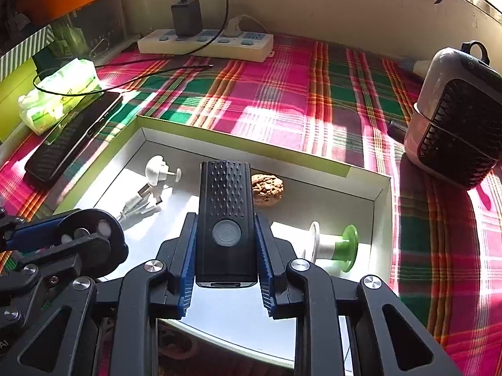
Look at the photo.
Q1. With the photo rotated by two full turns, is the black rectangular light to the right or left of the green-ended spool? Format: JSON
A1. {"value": "left"}

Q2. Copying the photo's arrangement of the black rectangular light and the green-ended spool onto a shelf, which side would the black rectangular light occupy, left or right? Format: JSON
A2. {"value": "left"}

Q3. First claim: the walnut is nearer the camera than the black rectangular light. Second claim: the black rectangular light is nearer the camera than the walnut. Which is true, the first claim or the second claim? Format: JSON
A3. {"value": "the second claim"}

